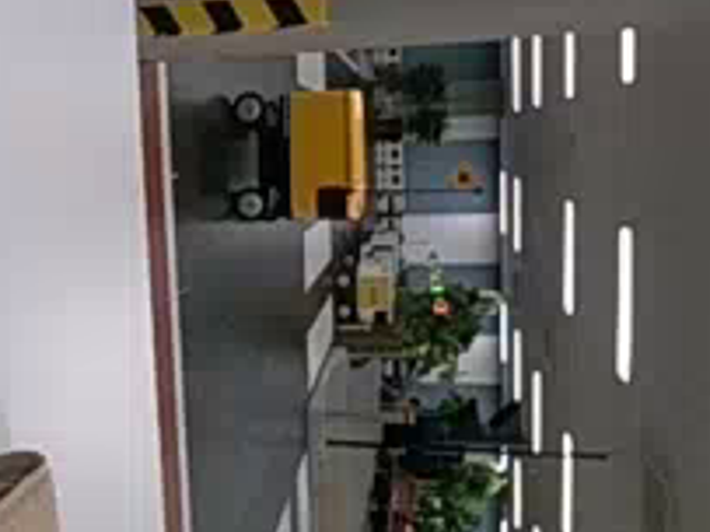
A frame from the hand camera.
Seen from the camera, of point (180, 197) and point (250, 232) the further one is point (250, 232).
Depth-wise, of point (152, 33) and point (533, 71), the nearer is point (152, 33).
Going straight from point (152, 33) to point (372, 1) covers 0.67m.
